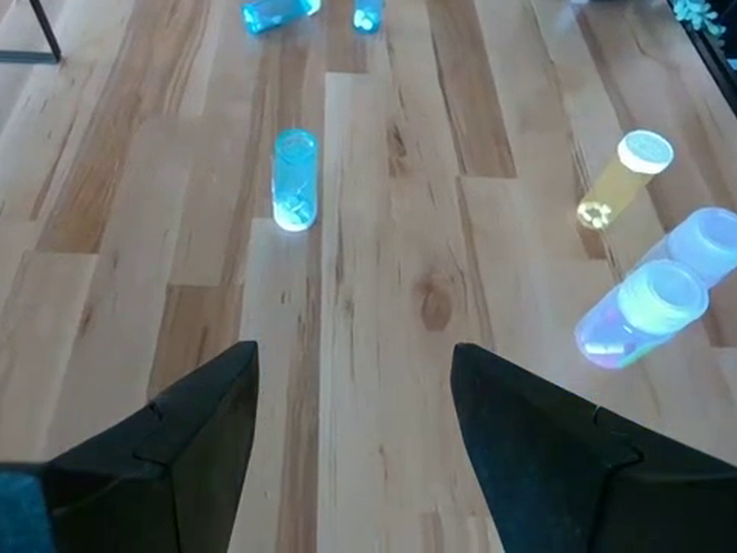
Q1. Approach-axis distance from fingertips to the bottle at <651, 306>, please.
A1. The approach-axis offset between the TCP and the bottle at <651, 306> is 10.9 centimetres.

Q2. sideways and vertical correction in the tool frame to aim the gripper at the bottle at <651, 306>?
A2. The in-plane displacement from the gripper axis to the bottle at <651, 306> amounts to 13.9 centimetres right and 3.1 centimetres down.

